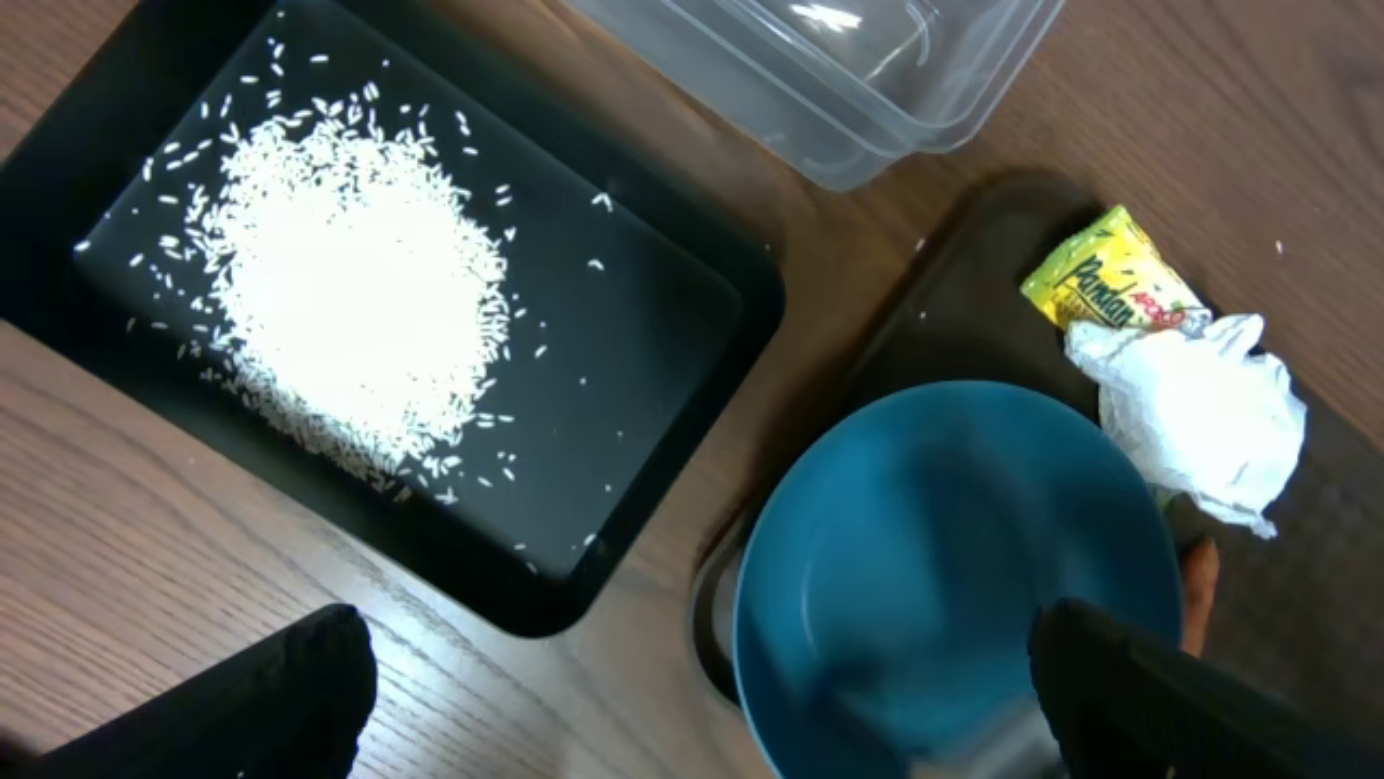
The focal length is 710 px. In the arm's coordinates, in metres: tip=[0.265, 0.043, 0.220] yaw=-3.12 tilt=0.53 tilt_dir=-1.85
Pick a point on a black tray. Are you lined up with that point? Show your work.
Black tray: pixel (660, 325)
Where the gripper would land: (611, 486)
Offset right in the image ≈ 0.022 m
Offset up in the image ≈ 0.075 m
Image right, in the arm's axes = (cos(yaw), sin(yaw)) = (cos(-3.12), sin(-3.12)) = (-1.000, -0.022)
Image up, in the arm's axes = (-sin(yaw), cos(yaw)) = (0.022, -1.000)
Move = offset right × image right + offset up × image up = 0.022 × (-1.000, -0.022) + 0.075 × (0.022, -1.000) = (-0.020, -0.075) m
Goal = tip + move = (0.265, 0.043) + (-0.020, -0.075) = (0.245, -0.032) m
Length of the move = √((-0.020)² + (-0.075)²) = 0.078 m
Lined up (within 0.02 m)? 0.078 ≥ 0.02, so no
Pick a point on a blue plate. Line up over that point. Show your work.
Blue plate: pixel (963, 509)
Where the gripper would land: (611, 486)
Offset right in the image ≈ 0.170 m
Offset up in the image ≈ -0.012 m
Image right, in the arm's axes = (cos(yaw), sin(yaw)) = (cos(-3.12), sin(-3.12)) = (-1.000, -0.022)
Image up, in the arm's axes = (-sin(yaw), cos(yaw)) = (0.022, -1.000)
Move = offset right × image right + offset up × image up = 0.170 × (-1.000, -0.022) + (-0.012) × (0.022, -1.000) = (-0.170, 0.008) m
Goal = tip + move = (0.265, 0.043) + (-0.170, 0.008) = (0.095, 0.051) m
Length of the move = √((-0.170)² + 0.008²) = 0.170 m
Lined up before the move (within 0.02 m)? 0.170 ≥ 0.02, so no
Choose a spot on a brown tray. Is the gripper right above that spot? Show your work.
Brown tray: pixel (1294, 637)
Where the gripper would land: (611, 486)
Offset right in the image ≈ 0.360 m
Offset up in the image ≈ -0.083 m
Image right, in the arm's axes = (cos(yaw), sin(yaw)) = (cos(-3.12), sin(-3.12)) = (-1.000, -0.022)
Image up, in the arm's axes = (-sin(yaw), cos(yaw)) = (0.022, -1.000)
Move = offset right × image right + offset up × image up = 0.360 × (-1.000, -0.022) + (-0.083) × (0.022, -1.000) = (-0.362, 0.075) m
Goal = tip + move = (0.265, 0.043) + (-0.362, 0.075) = (-0.097, 0.118) m
Length of the move = √((-0.362)² + 0.075²) = 0.370 m
Lined up (within 0.02 m)? 0.370 ≥ 0.02, so no
